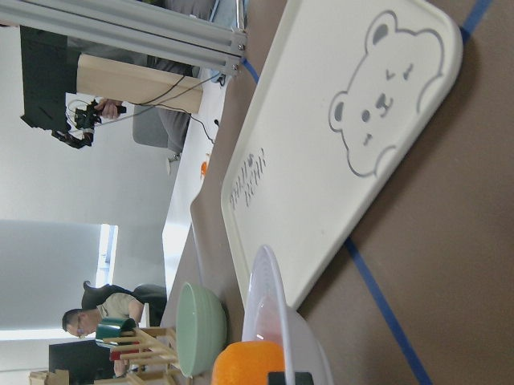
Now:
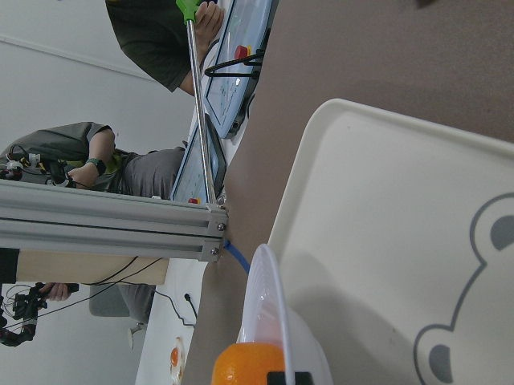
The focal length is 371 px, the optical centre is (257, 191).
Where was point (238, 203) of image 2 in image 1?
[255, 27]
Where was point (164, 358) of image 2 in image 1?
[196, 171]
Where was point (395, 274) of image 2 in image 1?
[331, 66]
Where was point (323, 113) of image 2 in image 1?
out of view
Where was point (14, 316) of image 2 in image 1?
[75, 125]
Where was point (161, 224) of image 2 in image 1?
[195, 38]
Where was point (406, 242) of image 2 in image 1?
[340, 45]
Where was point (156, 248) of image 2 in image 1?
[191, 57]
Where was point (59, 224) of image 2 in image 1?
[123, 28]
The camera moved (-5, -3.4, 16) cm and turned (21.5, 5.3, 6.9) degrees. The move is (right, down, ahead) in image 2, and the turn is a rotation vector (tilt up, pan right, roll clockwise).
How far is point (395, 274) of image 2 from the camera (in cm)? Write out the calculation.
Match in image 1: (331, 66)
Lens distortion: small
With the camera's turn undone = (331, 66) rotated by (-21.5, -5.3, -6.9) degrees = (286, 205)
Shift in x = 286 - 395 = -109 px
Pixels from centre = 286 - 257 = 29 px
Depth = (focal length * move right - pixels from centre * move ahead) / shift = (371 * (-5) - 29 * 16) / (-109) = (-1855 - 464) / (-109) = -2319 / (-109) = 21.3 cm
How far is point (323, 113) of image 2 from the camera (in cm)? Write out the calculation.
Match in image 1: out of view, so can't triangulate
Depth ≈ 28.5 cm
